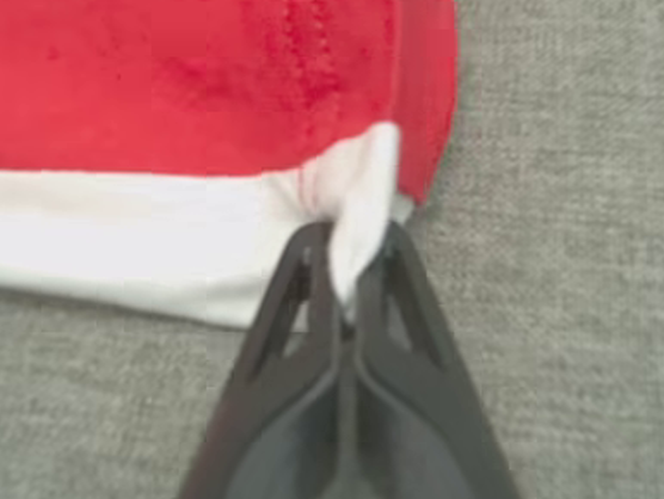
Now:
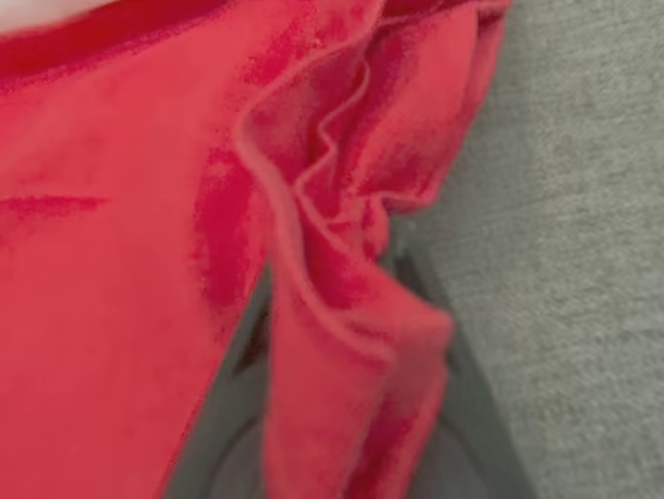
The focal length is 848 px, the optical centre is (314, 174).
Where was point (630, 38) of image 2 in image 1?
out of view
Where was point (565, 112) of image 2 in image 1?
out of view
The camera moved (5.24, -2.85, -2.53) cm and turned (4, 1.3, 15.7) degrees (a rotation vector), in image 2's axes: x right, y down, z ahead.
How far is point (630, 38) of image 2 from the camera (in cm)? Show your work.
In image 1: out of view, so can't triangulate
Depth ≈ 14.7 cm
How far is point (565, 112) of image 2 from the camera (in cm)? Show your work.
In image 1: out of view, so can't triangulate
Depth ≈ 14.2 cm
